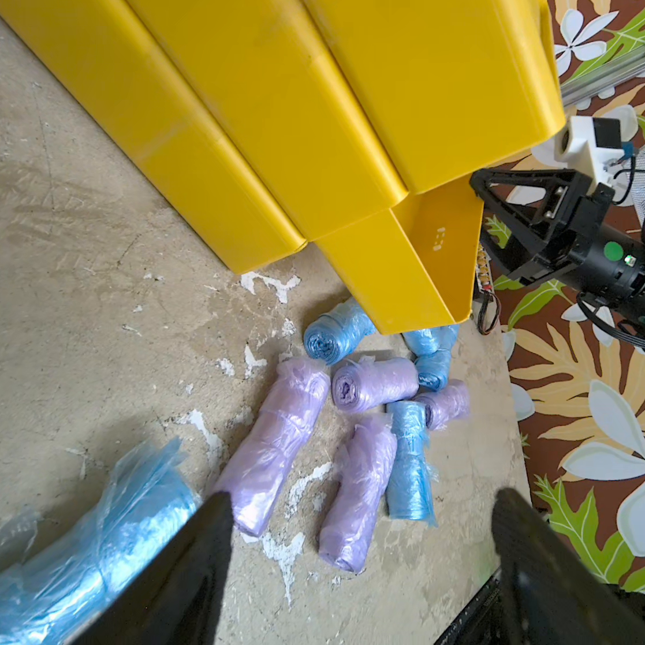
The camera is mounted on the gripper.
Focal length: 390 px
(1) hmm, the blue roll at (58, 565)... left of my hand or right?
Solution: Left.
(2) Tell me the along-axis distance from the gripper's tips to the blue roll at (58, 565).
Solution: 0.028 meters.
